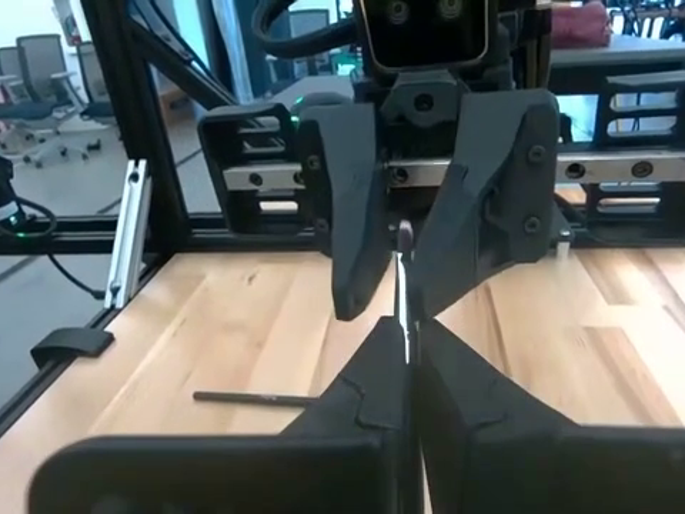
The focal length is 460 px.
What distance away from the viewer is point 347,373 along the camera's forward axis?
7.6 cm

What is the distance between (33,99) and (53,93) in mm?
161

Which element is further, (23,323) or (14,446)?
(23,323)

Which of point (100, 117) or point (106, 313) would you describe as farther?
point (100, 117)

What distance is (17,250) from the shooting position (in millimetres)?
559

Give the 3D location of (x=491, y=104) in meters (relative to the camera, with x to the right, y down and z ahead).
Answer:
(0.047, -0.047, 0.142)

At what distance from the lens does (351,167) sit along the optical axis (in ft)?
0.474

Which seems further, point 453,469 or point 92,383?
point 92,383

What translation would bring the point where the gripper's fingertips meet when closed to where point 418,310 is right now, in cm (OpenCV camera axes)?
(0.2, -0.7, -0.5)

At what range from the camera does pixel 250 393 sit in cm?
31.9

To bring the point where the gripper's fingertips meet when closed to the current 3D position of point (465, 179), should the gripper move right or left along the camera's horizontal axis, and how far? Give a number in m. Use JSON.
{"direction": "right", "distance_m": 0.020}

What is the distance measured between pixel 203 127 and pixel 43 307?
2.111 metres

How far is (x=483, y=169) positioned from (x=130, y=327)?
14.13 inches

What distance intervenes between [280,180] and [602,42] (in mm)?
819

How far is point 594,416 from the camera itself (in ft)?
0.894

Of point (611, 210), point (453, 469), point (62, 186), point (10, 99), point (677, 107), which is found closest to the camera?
point (453, 469)

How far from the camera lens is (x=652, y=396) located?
11.08 inches

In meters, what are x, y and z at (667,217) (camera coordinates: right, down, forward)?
(0.116, -0.014, 0.159)

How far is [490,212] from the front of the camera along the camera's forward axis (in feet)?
0.495

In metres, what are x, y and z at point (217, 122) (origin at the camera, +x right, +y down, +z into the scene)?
(-0.048, -0.053, 0.183)

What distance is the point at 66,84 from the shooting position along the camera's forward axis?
415.3 cm

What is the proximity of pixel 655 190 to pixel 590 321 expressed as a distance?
8.76 inches

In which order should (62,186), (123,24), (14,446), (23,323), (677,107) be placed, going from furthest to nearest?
(62,186) → (23,323) → (123,24) → (14,446) → (677,107)

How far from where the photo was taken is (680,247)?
439 millimetres

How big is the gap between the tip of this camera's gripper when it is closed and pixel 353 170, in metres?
0.059

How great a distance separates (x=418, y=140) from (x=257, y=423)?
0.684ft

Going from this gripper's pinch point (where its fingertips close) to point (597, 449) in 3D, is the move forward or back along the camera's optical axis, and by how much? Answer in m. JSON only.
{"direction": "back", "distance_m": 0.073}
